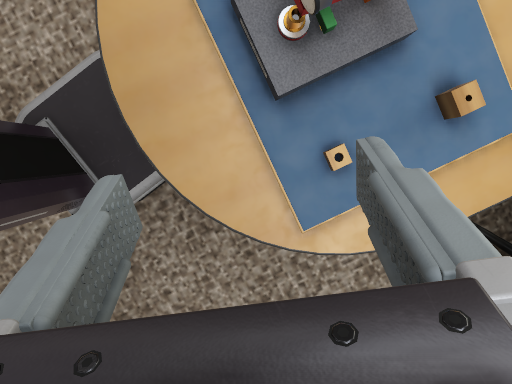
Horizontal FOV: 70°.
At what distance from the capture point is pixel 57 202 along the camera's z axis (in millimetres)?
839

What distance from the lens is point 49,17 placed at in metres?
1.243

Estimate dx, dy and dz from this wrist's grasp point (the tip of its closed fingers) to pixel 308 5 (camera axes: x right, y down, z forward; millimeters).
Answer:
(64, -206, 253)

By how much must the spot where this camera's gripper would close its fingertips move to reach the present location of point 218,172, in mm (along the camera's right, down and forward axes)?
(-54, -29, 427)

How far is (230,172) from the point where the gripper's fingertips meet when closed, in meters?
0.430

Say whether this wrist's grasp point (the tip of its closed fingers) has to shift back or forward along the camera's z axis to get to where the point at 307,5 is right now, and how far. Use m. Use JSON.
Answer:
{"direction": "forward", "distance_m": 0.256}

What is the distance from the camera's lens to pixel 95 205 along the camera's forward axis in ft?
0.423

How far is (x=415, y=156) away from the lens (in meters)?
0.579

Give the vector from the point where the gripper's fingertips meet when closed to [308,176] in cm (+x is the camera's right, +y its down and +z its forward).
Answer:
(8.9, -2.2, 42.3)

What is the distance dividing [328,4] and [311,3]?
0.062ft

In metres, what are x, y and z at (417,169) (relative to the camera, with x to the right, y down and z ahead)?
(0.052, -0.007, 0.116)

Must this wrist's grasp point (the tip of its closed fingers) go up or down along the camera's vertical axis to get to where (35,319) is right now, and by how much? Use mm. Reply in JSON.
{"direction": "down", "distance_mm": 33}

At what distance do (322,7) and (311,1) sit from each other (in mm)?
14

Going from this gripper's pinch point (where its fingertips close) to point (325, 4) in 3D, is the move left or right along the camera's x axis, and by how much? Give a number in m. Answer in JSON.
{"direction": "right", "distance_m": 0.081}

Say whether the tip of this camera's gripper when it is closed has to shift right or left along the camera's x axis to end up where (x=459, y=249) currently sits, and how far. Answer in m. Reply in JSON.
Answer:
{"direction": "right", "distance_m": 0.052}

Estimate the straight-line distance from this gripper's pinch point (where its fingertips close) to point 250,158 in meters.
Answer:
0.429

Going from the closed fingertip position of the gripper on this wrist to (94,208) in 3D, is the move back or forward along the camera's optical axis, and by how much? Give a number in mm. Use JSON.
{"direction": "back", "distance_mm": 26}

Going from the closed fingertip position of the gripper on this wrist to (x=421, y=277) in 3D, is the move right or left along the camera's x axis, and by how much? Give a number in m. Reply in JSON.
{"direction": "right", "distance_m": 0.048}

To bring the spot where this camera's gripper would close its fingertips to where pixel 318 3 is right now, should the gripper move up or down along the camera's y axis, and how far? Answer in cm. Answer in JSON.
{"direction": "up", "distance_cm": 19.7}

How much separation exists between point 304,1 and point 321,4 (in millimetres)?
32
